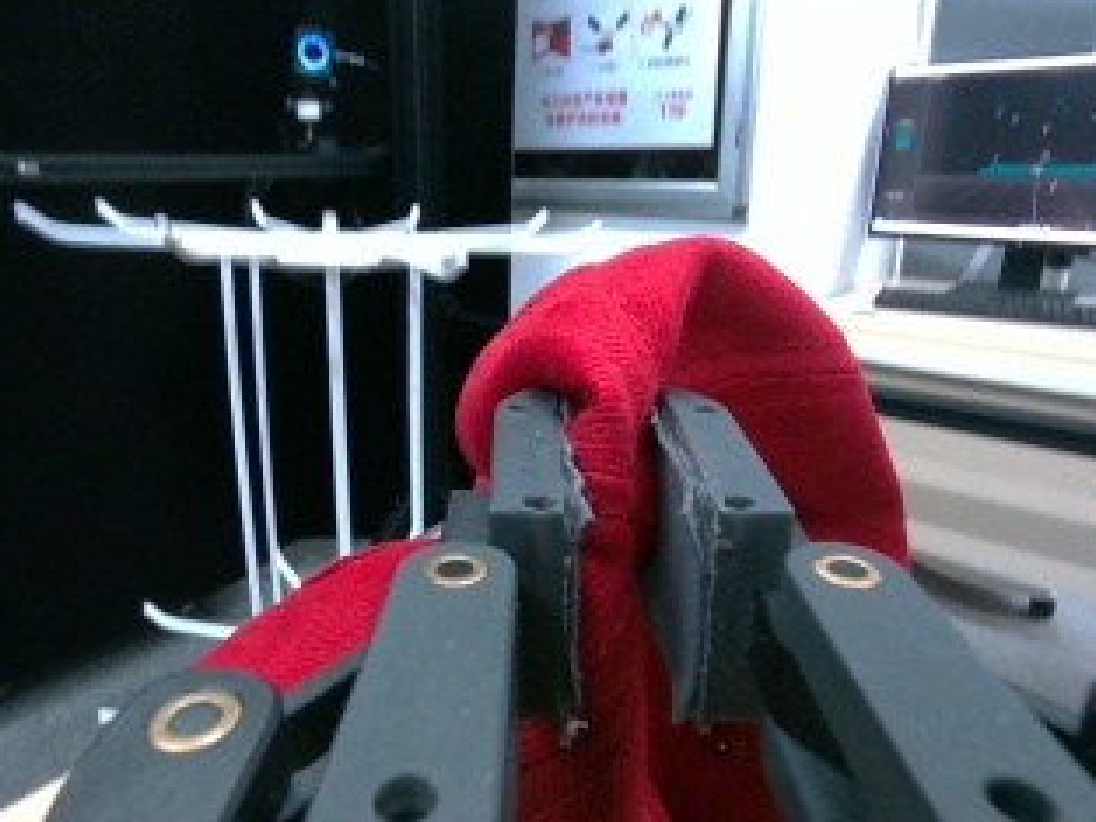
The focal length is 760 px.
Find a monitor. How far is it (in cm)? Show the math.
Position in the image: (1062, 155)
Edges: (1065, 58), (1079, 253)
Size in the image = sqrt((1079 - 1065)**2 + (253 - 58)**2) = 196 px
True size ~ 35.8 cm
Distance from the camera = focal length * true size / size in the image = 760 * 35.8 / 196 = 138.8 cm
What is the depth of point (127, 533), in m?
1.48
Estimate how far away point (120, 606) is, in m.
1.51
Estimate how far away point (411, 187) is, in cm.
150.1
